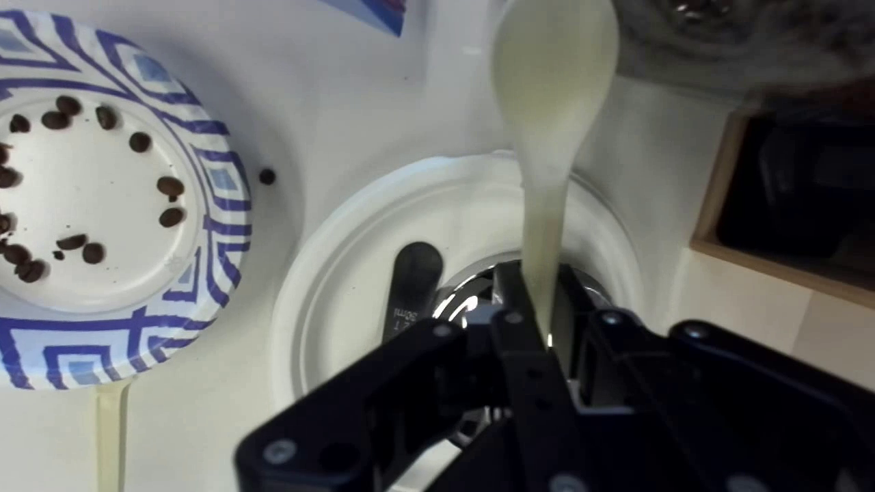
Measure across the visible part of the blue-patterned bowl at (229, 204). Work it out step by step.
Actual size ≈ 13.9 cm
Opposite edges: (125, 39), (125, 378)
Apparent size = 378 − 39 = 339 px
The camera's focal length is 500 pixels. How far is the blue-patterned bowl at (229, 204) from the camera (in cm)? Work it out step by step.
Depth = focal length × actual size / apparent size = 500 × 13.9 / 339 = 20.5 cm
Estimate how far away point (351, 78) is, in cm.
24.9
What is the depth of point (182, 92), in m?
0.201
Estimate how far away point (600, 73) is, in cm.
17.0
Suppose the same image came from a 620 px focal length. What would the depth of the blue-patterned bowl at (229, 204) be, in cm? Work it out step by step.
Depth = focal length × actual size / apparent size = 620 × 13.9 / 339 = 25.4 cm
